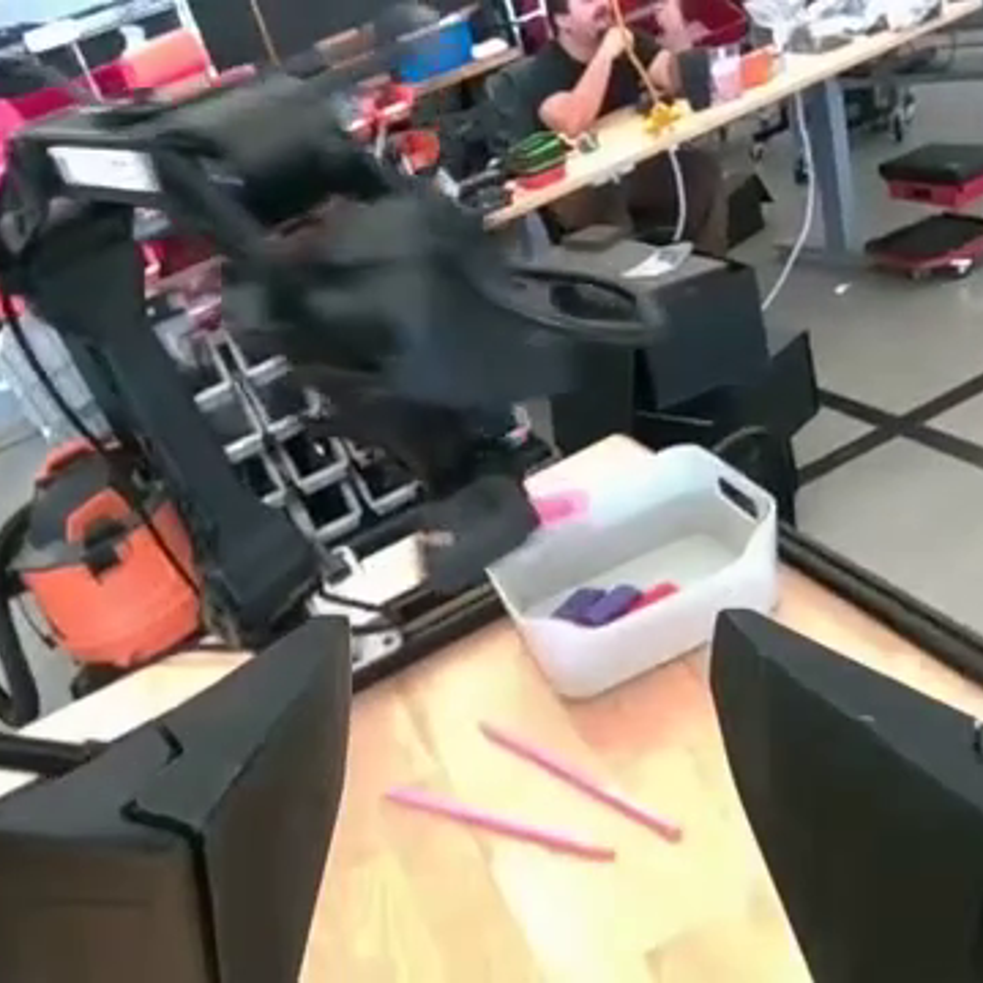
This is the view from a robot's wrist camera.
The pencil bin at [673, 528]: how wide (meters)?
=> Approximately 0.199 meters
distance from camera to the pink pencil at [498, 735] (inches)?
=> Approximately 24.2 inches
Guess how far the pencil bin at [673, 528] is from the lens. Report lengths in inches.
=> Approximately 28.5 inches
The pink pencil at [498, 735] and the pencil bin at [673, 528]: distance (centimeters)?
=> Approximately 23.3 centimeters
